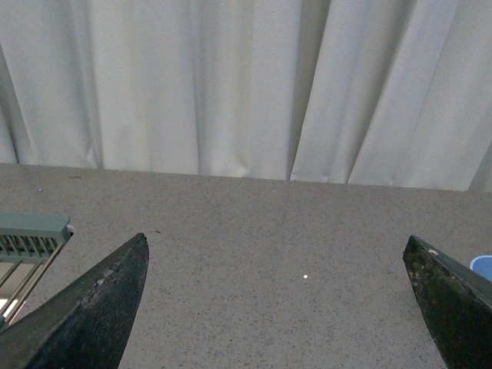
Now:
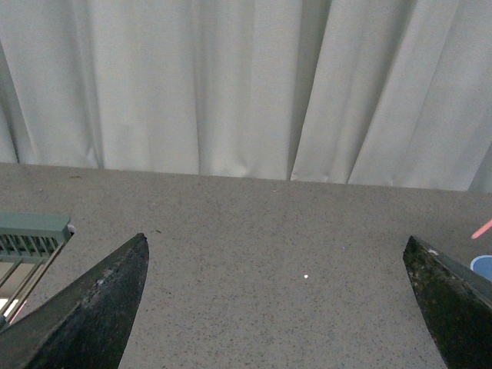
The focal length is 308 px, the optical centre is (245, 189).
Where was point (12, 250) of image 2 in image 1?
[12, 250]
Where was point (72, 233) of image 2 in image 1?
[72, 233]
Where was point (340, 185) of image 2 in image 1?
[340, 185]
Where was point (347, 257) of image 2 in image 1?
[346, 258]
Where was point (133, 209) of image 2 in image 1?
[132, 209]
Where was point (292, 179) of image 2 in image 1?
[292, 179]
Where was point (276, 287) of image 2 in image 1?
[275, 288]
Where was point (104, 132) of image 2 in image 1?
[103, 132]
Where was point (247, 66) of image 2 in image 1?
[247, 66]
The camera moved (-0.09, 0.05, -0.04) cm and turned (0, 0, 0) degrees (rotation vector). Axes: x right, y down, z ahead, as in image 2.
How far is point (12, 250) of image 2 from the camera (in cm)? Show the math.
In image 1: (12, 250)
Lens distortion: small
Without the rotation = (12, 250) rotated by (0, 0, 0) degrees = (12, 250)
Disparity in x = 12 − 12 = 0 px, too small to triangulate
Estimated depth ≈ 48.4 cm
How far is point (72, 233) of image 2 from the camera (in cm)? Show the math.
In image 1: (72, 233)
Lens distortion: small
Without the rotation = (72, 233) rotated by (0, 0, 0) degrees = (72, 233)
Disparity in x = 72 − 72 = 0 px, too small to triangulate
Estimated depth ≈ 49.7 cm
